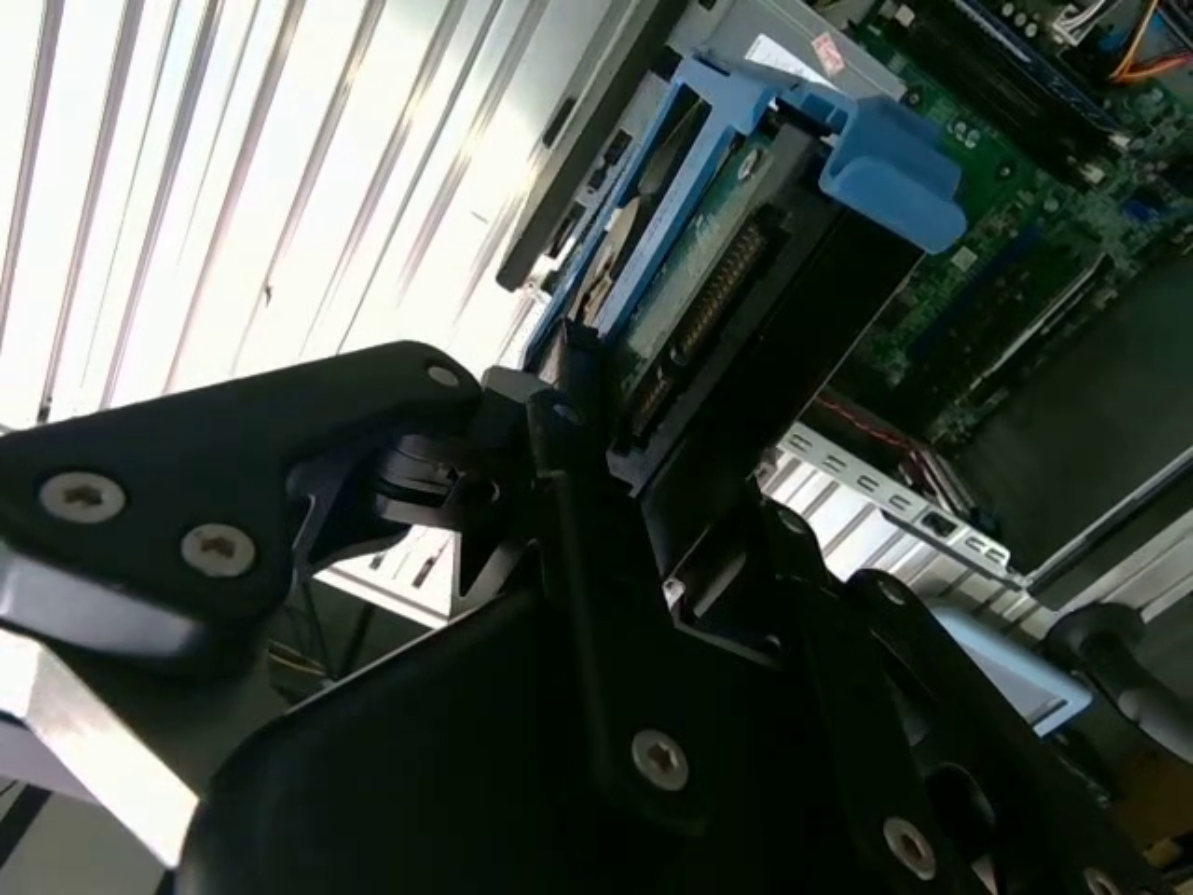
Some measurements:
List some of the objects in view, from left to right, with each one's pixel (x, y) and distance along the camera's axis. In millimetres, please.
- green circuit board: [729, 198], 124 mm
- light blue plastic part: [886, 163], 96 mm
- green circuit board: [1031, 235], 451 mm
- light blue plastic part: [1044, 694], 667 mm

